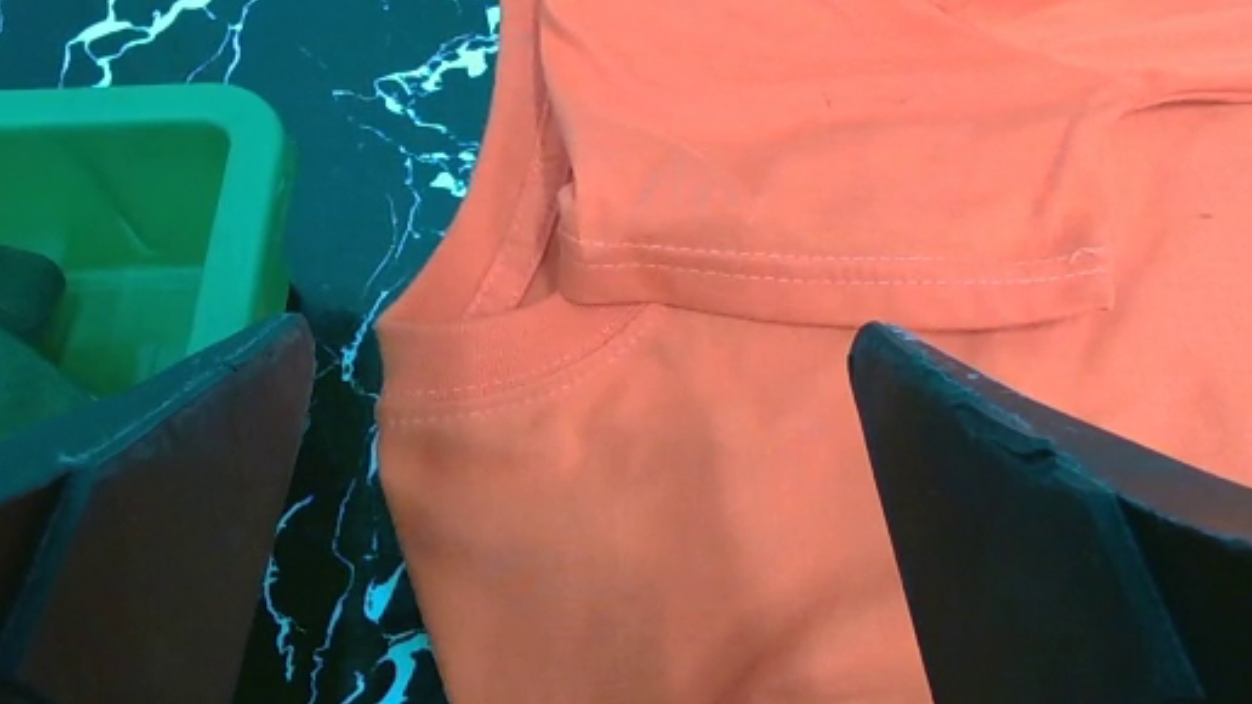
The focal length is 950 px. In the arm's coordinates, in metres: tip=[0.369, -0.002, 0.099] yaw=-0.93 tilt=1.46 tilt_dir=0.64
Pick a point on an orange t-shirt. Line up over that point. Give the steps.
Orange t-shirt: pixel (1025, 110)
Going straight down, the gripper lands at: (590, 512)
Error right in the image ≈ 0.124 m
Error up in the image ≈ 0.115 m
Image right, in the arm's axes = (cos(yaw), sin(yaw)) = (cos(-0.93), sin(-0.93)) = (0.598, -0.802)
Image up, in the arm's axes = (-sin(yaw), cos(yaw)) = (0.802, 0.598)
Move = error right × image right + error up × image up = 0.124 × (0.598, -0.802) + 0.115 × (0.802, 0.598) = (0.166, -0.031) m
Goal = tip + move = (0.369, -0.002) + (0.166, -0.031) = (0.535, -0.033) m
Length of the move = √(0.166² + (-0.031)²) = 0.169 m
Lined up to begin with (within 0.02 m)? 0.169 ≥ 0.02, so no
